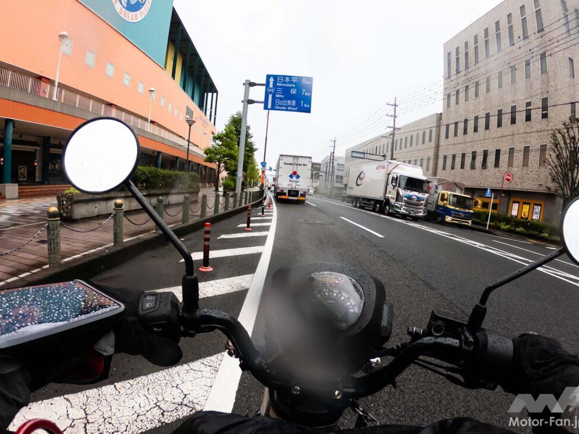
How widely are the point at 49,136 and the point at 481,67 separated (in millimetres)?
39223

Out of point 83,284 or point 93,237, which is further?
point 93,237

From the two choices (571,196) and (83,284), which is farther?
(571,196)

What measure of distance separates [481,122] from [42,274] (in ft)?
122

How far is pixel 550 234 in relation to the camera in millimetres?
18908

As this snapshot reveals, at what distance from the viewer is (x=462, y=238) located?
43.8 ft

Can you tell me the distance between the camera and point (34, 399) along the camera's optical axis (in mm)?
2154

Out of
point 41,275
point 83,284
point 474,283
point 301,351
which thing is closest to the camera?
point 301,351

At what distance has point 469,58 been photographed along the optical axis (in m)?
32.9

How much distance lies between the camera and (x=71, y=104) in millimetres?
17742

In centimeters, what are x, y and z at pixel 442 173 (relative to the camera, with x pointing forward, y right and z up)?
(3759, 1915, 539)

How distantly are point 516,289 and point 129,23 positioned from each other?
111ft

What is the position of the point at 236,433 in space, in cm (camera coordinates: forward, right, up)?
(67, -12, -48)

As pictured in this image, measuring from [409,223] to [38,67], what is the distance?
2446 cm

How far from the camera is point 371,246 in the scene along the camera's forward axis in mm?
8746

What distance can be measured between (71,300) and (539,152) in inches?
1266

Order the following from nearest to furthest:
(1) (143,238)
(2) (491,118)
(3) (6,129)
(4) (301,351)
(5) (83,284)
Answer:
(4) (301,351)
(5) (83,284)
(1) (143,238)
(3) (6,129)
(2) (491,118)

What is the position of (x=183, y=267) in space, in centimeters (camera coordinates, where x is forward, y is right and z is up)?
(588, -207, -98)

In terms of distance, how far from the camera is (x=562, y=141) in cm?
2154

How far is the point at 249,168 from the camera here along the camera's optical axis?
54951 millimetres

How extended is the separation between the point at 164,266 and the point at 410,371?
4.61 meters

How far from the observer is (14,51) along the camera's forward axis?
55.9ft
